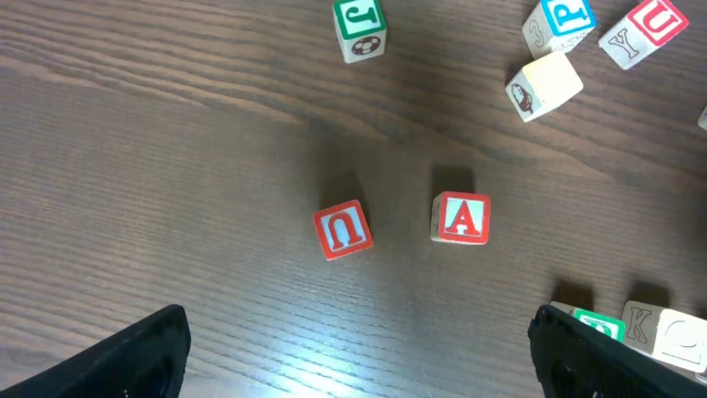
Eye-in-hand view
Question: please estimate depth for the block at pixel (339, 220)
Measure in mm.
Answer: 219 mm

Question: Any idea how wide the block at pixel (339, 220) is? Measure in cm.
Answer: 3.0 cm

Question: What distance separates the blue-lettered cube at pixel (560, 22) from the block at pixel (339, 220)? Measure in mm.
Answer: 193 mm

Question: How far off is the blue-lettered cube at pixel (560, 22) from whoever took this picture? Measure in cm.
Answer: 23.2 cm

